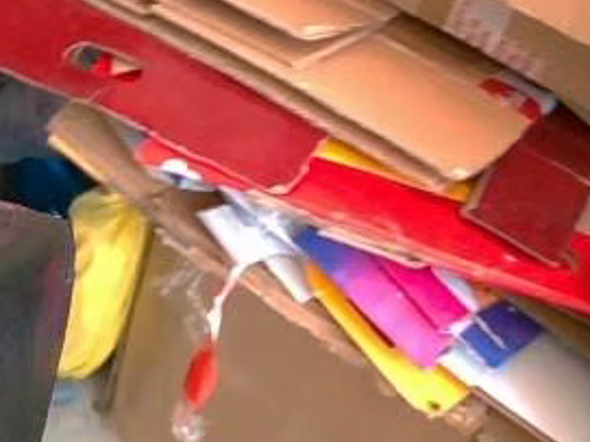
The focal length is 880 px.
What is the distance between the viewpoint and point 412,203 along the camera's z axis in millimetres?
499

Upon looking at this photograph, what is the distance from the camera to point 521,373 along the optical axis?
0.501 m

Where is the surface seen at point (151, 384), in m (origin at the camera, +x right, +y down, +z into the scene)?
(-0.149, 0.168, 0.930)

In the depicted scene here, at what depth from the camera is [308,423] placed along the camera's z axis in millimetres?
822

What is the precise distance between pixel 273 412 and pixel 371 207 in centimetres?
40.2

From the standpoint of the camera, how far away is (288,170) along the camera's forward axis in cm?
49.3

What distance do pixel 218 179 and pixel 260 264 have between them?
3.03 inches

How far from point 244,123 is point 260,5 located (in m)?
0.076

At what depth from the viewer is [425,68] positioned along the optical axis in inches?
22.37

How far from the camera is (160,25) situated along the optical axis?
0.558 meters

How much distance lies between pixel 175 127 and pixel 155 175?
6.7 cm

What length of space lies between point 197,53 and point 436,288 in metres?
0.203

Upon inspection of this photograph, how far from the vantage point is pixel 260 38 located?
0.534 m

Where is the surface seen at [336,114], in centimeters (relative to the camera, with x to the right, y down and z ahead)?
(2.4, -6.3, 51.4)

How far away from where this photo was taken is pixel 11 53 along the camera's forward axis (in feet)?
1.839

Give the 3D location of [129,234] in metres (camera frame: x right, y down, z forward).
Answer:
(-0.164, 0.012, 0.881)

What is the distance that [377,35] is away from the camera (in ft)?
1.926

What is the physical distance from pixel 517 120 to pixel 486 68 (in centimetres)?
5.7
